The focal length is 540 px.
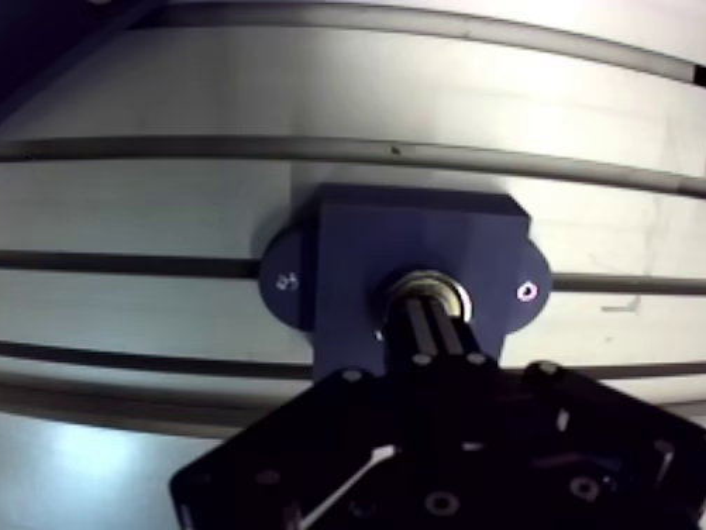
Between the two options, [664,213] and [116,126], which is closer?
[116,126]

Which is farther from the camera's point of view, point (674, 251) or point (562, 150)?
point (674, 251)

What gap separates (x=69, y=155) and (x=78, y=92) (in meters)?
0.03

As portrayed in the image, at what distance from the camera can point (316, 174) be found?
20.0 cm

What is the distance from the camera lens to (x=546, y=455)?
0.306 feet

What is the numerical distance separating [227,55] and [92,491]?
0.23 m

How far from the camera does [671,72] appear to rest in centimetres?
19.4

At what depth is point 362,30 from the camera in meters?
0.18

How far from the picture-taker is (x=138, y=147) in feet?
0.65

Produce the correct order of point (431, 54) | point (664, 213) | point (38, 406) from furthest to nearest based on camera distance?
1. point (38, 406)
2. point (664, 213)
3. point (431, 54)

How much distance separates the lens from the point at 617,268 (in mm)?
223

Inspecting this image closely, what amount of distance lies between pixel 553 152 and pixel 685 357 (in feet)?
0.48

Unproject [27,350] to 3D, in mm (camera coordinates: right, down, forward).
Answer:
(-162, 42, 232)

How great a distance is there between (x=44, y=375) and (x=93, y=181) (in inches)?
4.34

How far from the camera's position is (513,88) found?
0.19m

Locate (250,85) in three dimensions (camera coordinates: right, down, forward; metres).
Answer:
(-0.036, -0.064, 0.184)

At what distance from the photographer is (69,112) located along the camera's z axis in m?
0.18

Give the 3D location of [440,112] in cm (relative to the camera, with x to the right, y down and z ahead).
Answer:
(3.2, -5.6, 19.2)

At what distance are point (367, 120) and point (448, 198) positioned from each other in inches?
1.61

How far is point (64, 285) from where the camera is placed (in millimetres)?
214

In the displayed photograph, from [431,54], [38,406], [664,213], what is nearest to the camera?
[431,54]

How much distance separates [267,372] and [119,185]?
10.6 cm

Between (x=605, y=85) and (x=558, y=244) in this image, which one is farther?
(x=558, y=244)
